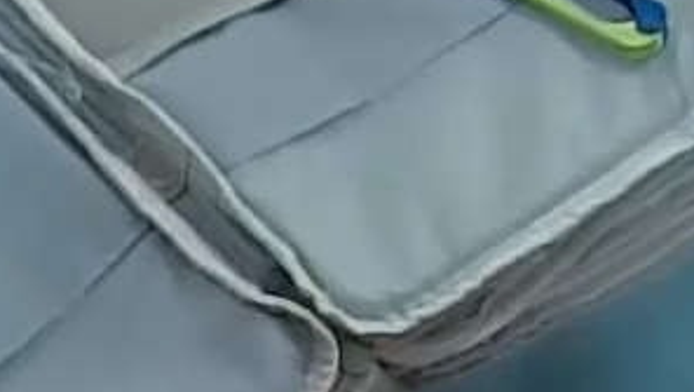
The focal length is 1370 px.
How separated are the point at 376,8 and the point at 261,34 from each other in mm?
41

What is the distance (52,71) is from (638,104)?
19.6 cm

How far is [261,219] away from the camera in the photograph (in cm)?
42.4

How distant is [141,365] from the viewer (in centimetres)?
41.2

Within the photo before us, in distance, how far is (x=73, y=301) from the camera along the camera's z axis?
42.5 centimetres

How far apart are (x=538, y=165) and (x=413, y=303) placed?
6.6cm

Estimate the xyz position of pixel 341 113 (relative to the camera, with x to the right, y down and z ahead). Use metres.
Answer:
(-0.002, -0.027, 0.459)

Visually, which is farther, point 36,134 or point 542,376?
point 542,376

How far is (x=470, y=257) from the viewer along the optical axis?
1.363 feet

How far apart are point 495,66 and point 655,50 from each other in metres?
0.054

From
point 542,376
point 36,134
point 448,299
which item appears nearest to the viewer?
point 448,299

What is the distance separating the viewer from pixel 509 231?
16.57 inches

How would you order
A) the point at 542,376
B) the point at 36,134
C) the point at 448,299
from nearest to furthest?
1. the point at 448,299
2. the point at 36,134
3. the point at 542,376

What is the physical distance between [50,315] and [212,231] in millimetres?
56

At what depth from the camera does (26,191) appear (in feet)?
1.469

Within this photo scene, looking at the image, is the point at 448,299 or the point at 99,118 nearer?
the point at 448,299

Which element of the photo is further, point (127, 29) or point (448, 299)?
point (127, 29)

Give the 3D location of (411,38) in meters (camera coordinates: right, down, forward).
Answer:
(0.023, -0.054, 0.477)

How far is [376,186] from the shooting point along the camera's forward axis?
0.438 meters

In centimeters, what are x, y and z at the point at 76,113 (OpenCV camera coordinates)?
(-8.9, -2.7, 46.0)

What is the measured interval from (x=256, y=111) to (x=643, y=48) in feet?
0.431

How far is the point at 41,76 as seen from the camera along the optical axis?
469 millimetres

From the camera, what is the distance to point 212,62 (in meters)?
0.474
